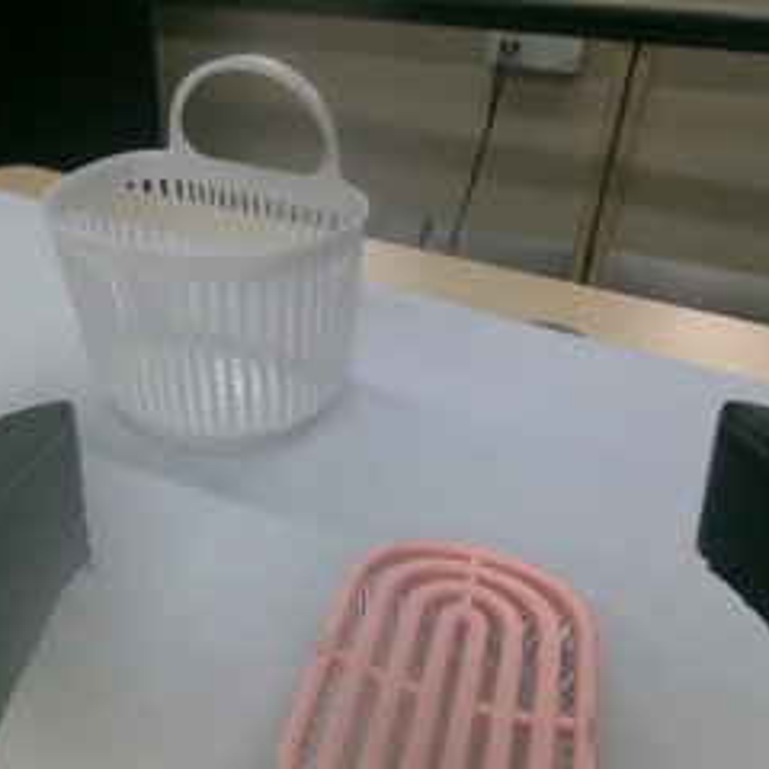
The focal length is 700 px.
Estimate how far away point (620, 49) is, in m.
1.237
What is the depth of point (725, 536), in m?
0.087
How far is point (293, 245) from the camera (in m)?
0.252
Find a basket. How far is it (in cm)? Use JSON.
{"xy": [213, 315], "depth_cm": 26.1}
